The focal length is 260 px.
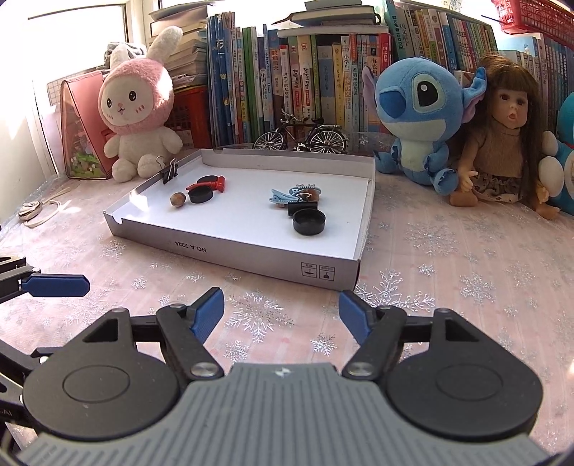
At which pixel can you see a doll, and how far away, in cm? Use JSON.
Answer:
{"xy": [502, 143], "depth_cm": 28.0}

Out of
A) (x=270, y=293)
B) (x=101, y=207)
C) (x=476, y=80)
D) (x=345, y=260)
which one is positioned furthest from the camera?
(x=101, y=207)

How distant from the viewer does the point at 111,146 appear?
0.444 m

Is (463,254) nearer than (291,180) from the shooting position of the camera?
Yes

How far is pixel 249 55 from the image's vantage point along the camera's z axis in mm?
443

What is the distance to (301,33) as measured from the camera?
0.393 metres

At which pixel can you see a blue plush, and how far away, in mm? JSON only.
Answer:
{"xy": [420, 115], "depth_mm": 287}

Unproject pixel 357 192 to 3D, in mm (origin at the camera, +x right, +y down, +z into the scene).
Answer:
(97, -47, 340)

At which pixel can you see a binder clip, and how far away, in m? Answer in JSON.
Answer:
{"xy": [169, 170], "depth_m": 0.379}

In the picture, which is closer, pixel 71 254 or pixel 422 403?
pixel 422 403

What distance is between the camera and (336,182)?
0.365 m

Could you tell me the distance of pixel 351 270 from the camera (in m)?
0.192

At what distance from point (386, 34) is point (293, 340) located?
1.506 ft

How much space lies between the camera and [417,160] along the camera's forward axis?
335mm

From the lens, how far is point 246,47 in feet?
1.422

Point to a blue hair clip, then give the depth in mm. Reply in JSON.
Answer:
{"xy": [283, 195], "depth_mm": 321}

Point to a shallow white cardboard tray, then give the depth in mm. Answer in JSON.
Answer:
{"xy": [251, 255], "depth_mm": 218}

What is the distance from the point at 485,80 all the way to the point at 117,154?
65.9 centimetres

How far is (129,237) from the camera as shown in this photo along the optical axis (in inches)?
10.95

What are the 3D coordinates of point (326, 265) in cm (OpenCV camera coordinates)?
(3.2, 2.8, 19.7)

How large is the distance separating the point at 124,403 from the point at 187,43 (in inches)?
22.29

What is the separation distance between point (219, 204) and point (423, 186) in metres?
0.294

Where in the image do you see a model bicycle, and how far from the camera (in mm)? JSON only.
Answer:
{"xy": [301, 138], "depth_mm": 484}
